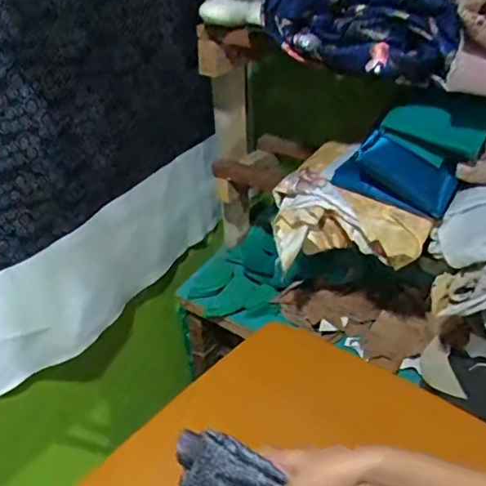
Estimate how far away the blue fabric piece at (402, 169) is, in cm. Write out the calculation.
Edges: (352, 154), (451, 202)
True span ≈ 15.8 cm
Span in the image = √((451 − 352)² + (202 − 154)²) = 110 px
Focal length ≈ 500 px
Depth = focal length × true span ÷ span in the image = 500 × 15.8 ÷ 110 = 71.8 cm
